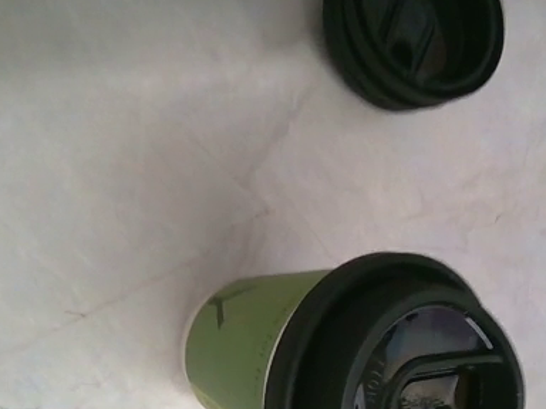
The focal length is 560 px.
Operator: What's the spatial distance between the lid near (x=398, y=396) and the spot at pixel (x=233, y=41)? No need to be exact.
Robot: About 7 in.
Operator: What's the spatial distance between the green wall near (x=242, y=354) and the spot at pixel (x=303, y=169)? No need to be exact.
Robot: About 5 in.
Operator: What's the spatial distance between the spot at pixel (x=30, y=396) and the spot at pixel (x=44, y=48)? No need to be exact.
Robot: About 5 in.
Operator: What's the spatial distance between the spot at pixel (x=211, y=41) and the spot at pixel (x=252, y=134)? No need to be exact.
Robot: About 2 in.
